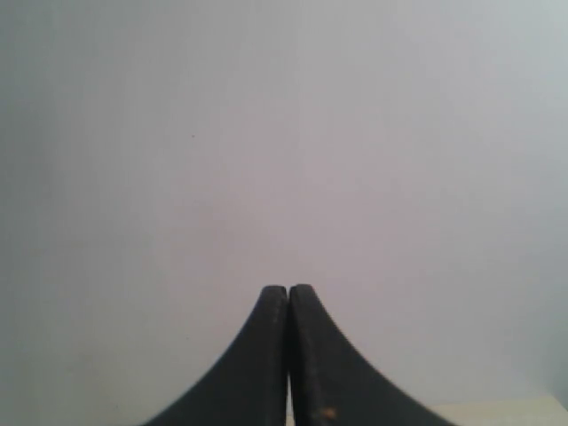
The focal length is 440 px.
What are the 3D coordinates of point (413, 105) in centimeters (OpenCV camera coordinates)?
(20.1, -13.9, 67.8)

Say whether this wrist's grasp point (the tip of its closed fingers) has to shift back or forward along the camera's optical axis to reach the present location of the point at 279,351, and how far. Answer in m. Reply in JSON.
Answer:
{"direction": "back", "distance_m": 0.035}

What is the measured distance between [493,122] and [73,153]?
66.6cm

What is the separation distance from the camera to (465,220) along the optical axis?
71.5 centimetres

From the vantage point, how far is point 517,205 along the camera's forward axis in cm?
70.6

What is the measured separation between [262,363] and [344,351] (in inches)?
0.63

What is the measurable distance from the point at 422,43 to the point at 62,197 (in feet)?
2.05

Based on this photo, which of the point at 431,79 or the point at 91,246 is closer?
the point at 431,79

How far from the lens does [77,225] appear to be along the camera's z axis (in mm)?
744

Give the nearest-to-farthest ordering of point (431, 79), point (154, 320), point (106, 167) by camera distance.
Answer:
point (431, 79), point (106, 167), point (154, 320)

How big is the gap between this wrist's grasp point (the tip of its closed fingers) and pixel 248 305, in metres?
0.67

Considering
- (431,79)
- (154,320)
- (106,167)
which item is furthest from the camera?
(154,320)

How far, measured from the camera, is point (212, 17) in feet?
2.16

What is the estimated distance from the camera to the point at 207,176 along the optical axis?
0.71 metres

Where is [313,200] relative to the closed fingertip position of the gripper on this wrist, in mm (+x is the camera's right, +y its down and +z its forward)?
(49, -26, 596)

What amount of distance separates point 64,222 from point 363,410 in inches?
30.70

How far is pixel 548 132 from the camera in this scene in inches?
26.75

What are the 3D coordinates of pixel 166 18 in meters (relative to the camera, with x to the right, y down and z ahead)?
(-0.175, -0.266, 0.662)

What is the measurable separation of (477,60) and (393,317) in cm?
43.5

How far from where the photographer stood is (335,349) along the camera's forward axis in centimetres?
8.3

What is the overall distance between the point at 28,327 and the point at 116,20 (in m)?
0.56

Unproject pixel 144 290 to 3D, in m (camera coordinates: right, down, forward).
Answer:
(-0.242, 0.166, 0.769)

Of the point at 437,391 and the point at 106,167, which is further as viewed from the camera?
the point at 437,391

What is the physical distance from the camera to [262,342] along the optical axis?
8.6 cm

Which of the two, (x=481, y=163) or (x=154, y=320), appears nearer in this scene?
(x=481, y=163)

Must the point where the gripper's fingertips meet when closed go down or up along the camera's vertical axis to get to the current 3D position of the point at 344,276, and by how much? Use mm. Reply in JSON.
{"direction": "down", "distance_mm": 104}

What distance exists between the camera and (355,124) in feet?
2.25
